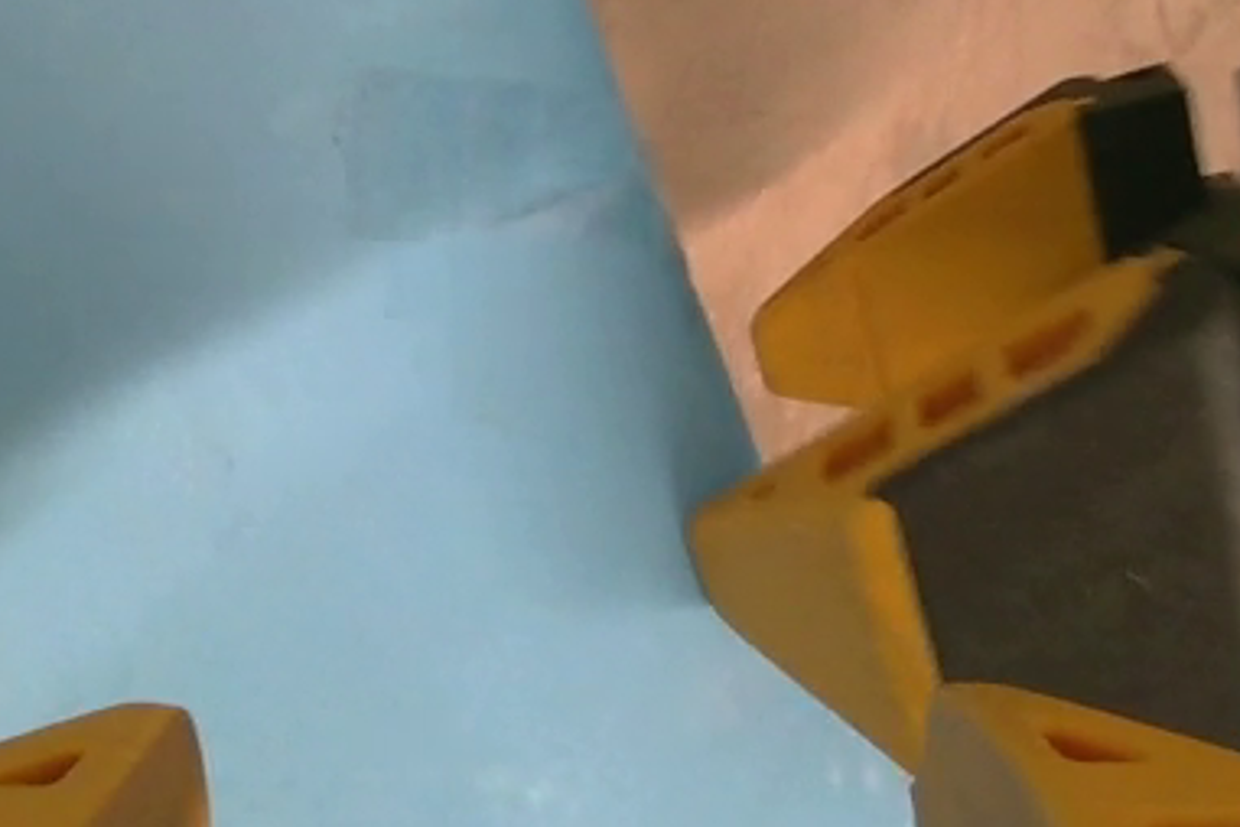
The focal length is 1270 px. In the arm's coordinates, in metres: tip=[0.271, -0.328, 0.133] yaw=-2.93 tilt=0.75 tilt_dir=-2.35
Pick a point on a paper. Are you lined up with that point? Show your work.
Paper: at (1, 102)
Where the gripper would land if it went straight down: (290, 602)
Offset right in the picture ≈ -0.026 m
Offset up in the picture ≈ 0.049 m
Picture right, in the arm's axes = (cos(yaw), sin(yaw)) = (cos(-2.93), sin(-2.93)) = (-0.978, -0.210)
Picture up, in the arm's axes = (-sin(yaw), cos(yaw)) = (0.210, -0.978)
Move = offset right * picture right + offset up * picture up = -0.026 * (-0.978, -0.210) + 0.049 * (0.210, -0.978) = (0.036, -0.042) m
New position = tip + move = (0.271, -0.328) + (0.036, -0.042) = (0.307, -0.370) m
Length of the move = sqrt(0.036^2 + (-0.042)^2) = 0.055 m
Lined up (within 0.02 m)? 0.055 >= 0.02, so no
